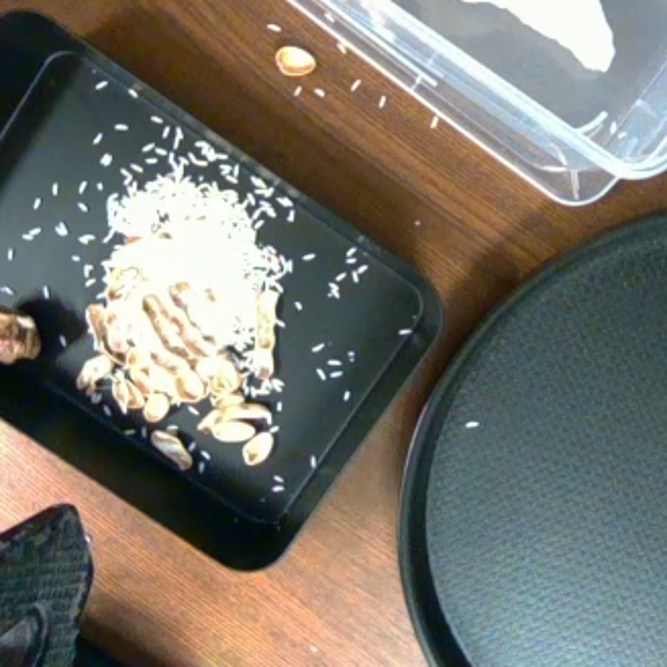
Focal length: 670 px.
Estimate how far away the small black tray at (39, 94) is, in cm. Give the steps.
Actual span ≈ 19.1 cm
Edge pixels: (39, 439), (234, 147)
Span in pixels = sqrt((234 - 39)^2 + (439 - 147)^2) = 351 px
Distance from the camera = focal length * actual span / span in pixels = 670 * 19.1 / 351 = 36.5 cm
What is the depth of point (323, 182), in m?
0.371
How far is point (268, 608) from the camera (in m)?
0.395
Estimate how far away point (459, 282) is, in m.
0.375
